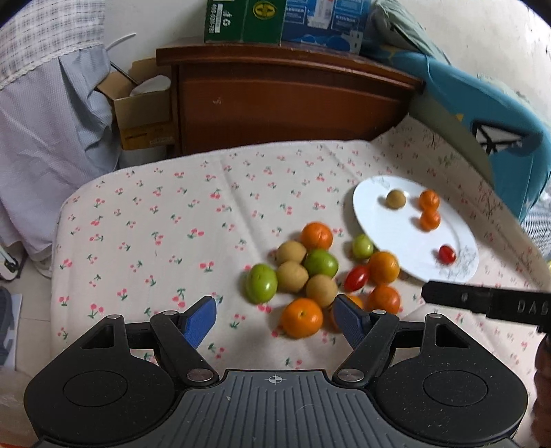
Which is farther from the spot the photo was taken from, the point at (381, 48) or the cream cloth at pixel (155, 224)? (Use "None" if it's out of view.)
the point at (381, 48)
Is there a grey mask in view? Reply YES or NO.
NO
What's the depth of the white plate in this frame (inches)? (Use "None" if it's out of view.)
11.9 inches
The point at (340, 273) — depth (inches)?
10.1 inches
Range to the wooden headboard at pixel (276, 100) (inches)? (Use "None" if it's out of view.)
15.4 inches
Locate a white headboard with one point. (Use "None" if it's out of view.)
None
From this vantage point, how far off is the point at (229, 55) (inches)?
12.0 inches
